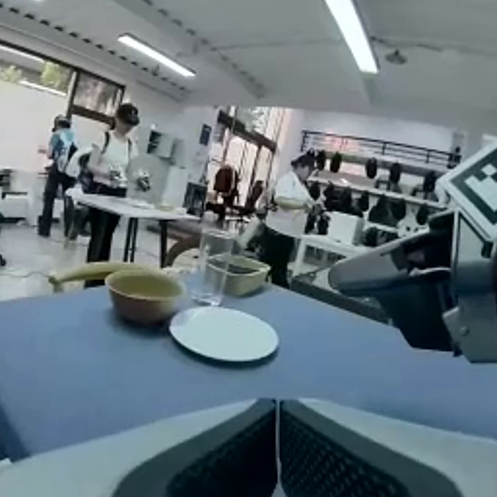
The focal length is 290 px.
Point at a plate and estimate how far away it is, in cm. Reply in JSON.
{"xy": [218, 334], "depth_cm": 40.2}
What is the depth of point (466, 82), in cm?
272.0
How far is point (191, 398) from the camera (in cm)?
27.3
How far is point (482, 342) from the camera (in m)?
0.18
